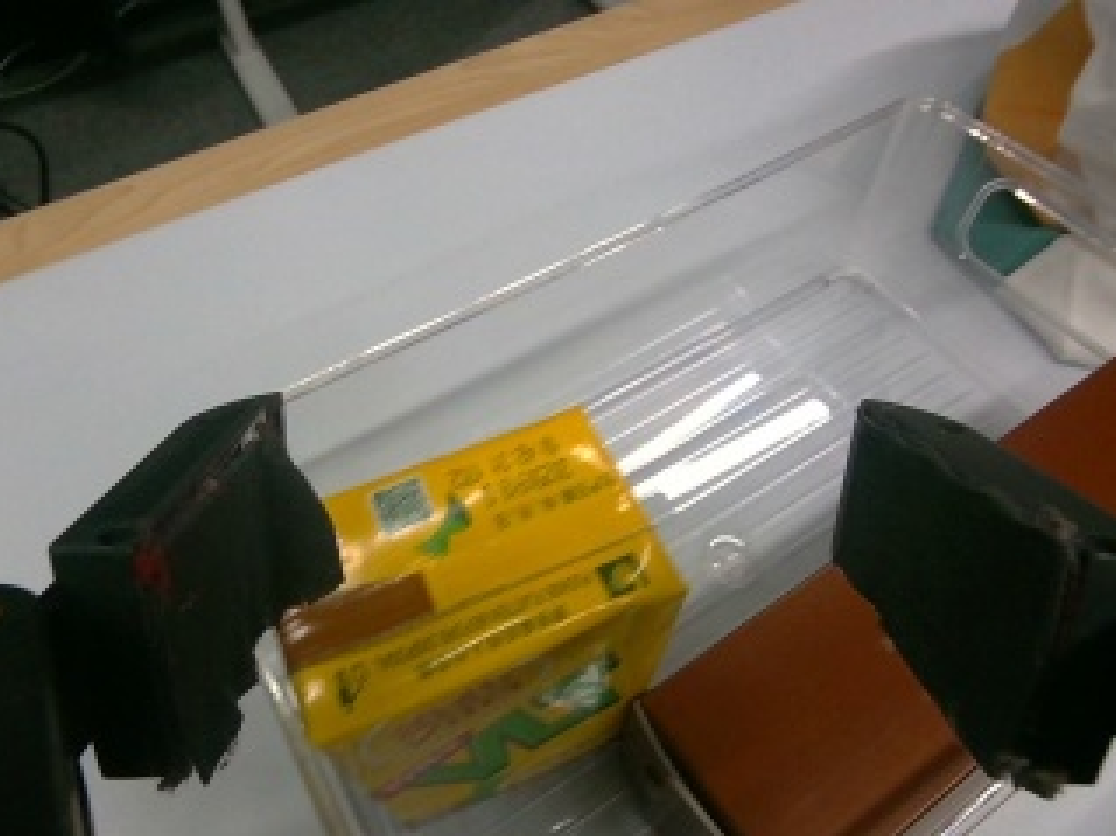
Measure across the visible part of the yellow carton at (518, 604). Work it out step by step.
Physical size ~ 6.1 cm
Opposite edges: (298, 687), (662, 551)
Size in the image = sqrt((662 - 298)**2 + (687 - 551)**2) = 389 px
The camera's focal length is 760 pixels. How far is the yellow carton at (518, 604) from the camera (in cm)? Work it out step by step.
Depth = focal length * physical size / size in the image = 760 * 6.1 / 389 = 11.9 cm
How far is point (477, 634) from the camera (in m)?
0.119
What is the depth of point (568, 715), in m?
0.156
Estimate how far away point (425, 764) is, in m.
0.142
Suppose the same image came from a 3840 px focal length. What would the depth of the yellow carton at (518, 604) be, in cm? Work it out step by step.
Depth = focal length * physical size / size in the image = 3840 * 6.1 / 389 = 60.2 cm
